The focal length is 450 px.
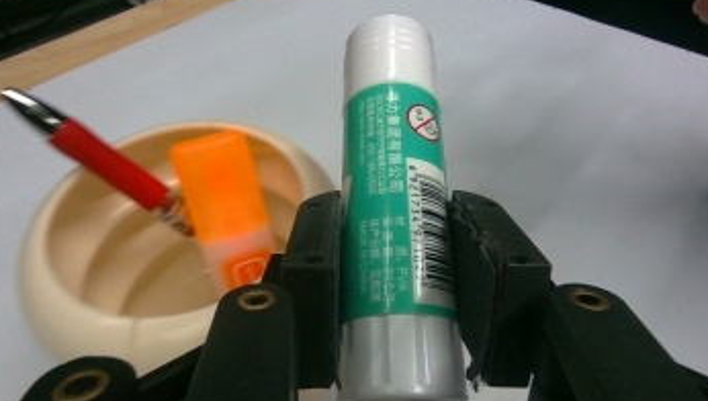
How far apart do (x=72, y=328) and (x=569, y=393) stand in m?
0.119

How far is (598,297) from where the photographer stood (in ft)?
0.214

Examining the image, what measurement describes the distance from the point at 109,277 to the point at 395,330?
0.445ft

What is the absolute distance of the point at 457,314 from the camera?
0.080 meters

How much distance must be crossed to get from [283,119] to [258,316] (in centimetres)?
27.7

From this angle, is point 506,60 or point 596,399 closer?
point 596,399

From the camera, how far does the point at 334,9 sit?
1.440 ft

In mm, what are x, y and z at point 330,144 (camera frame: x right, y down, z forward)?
(-16, -39, 309)

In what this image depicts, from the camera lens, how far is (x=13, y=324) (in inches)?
8.50

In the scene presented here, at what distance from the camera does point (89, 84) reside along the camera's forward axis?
1.143 ft

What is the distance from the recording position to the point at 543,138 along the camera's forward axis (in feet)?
1.047

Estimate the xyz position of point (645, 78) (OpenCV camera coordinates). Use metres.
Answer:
(0.245, -0.102, 0.374)

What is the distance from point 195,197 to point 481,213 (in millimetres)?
106

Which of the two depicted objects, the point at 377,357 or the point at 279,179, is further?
the point at 279,179

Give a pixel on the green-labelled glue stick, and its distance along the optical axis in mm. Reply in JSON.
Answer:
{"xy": [395, 203], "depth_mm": 85}

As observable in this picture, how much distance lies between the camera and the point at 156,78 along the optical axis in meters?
0.356

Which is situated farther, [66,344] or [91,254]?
[91,254]

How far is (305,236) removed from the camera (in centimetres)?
7.8
